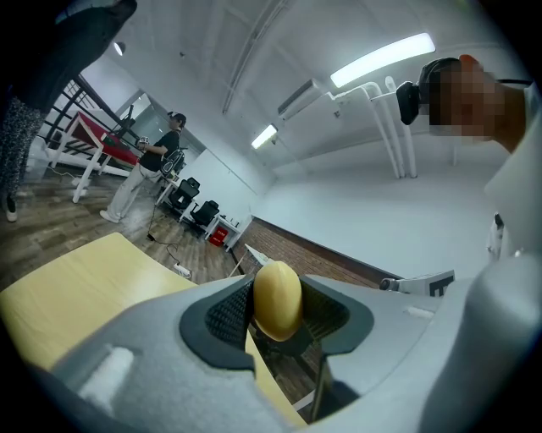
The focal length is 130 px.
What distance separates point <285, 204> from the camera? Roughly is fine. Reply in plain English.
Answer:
Point <285, 204> sits 321 cm from the camera.
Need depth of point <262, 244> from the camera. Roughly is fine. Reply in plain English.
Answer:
Measured from the camera, point <262, 244> is 304 cm away.
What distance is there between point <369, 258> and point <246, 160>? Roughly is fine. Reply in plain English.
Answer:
The real-world distance between point <369, 258> and point <246, 160> is approximately 434 cm.
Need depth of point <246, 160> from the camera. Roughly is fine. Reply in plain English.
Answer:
Looking through the camera, point <246, 160> is about 421 cm away.
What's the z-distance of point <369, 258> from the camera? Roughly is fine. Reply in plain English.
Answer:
Point <369, 258> is at a depth of 120 cm.
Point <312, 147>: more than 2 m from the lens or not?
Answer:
Yes.
